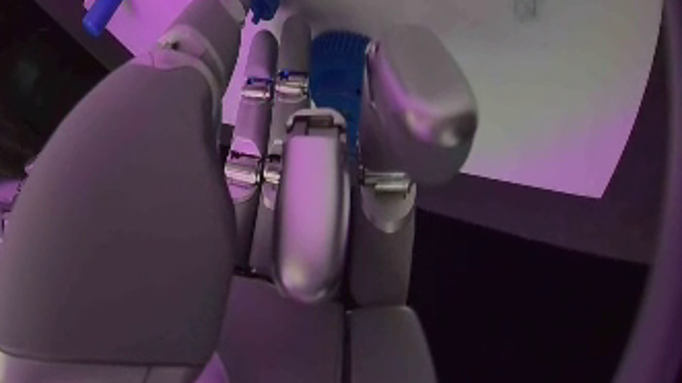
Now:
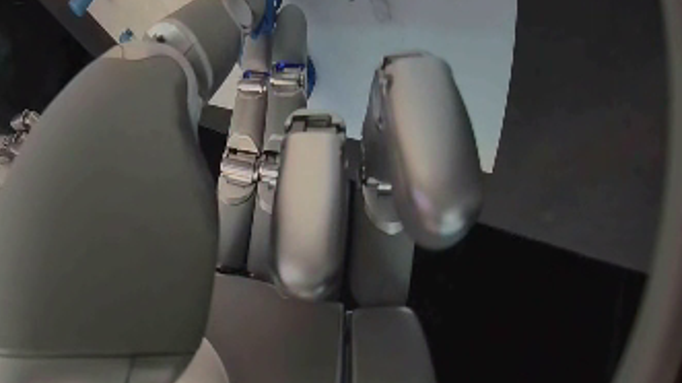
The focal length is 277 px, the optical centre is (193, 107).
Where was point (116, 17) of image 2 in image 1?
[141, 34]
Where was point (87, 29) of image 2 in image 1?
[108, 49]
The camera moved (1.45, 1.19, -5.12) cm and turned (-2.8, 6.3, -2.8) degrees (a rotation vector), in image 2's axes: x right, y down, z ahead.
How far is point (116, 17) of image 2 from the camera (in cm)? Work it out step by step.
Match in image 1: (141, 34)
Lens distortion: too large to triangulate
Depth: about 29.2 cm
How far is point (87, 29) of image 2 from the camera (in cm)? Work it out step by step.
Match in image 1: (108, 49)
Lens distortion: too large to triangulate
Depth: about 48.3 cm
